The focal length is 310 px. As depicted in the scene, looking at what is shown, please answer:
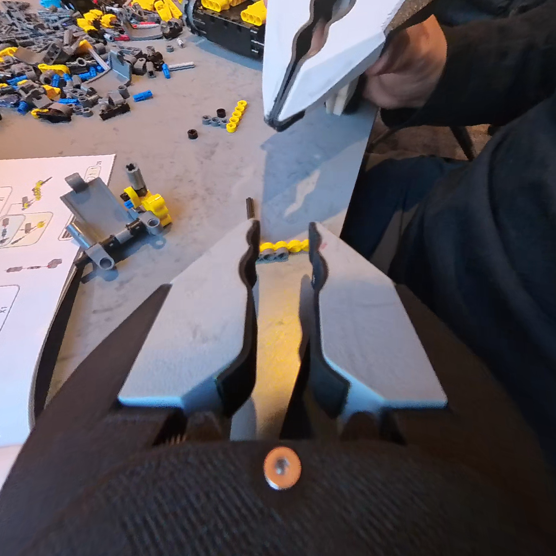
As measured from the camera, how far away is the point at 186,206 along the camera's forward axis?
20.1 cm

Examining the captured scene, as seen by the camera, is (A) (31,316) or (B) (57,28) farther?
(B) (57,28)

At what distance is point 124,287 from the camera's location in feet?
0.566

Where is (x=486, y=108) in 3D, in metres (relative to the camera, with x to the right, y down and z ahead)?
(0.192, -0.158, 0.265)

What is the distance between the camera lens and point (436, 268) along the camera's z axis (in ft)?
0.674

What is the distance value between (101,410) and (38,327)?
0.111m

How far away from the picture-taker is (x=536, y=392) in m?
0.148

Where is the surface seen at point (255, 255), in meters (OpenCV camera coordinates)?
(-0.009, -0.010, 0.120)

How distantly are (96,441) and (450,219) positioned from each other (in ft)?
0.722

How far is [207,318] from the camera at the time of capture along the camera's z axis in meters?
0.084

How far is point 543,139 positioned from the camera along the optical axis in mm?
148

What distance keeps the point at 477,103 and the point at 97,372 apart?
1.113 ft

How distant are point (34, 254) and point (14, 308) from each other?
0.035 meters

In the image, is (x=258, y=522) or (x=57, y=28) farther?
(x=57, y=28)

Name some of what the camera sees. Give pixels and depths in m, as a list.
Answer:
- grey counter [196,172]: 0.216 m
- small grey-and-yellow assembly [117,219]: 0.188 m
- black axle [250,209]: 0.195 m

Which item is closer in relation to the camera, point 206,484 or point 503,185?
point 206,484

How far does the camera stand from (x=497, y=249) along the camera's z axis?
0.550 feet

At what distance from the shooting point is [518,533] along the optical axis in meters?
0.046
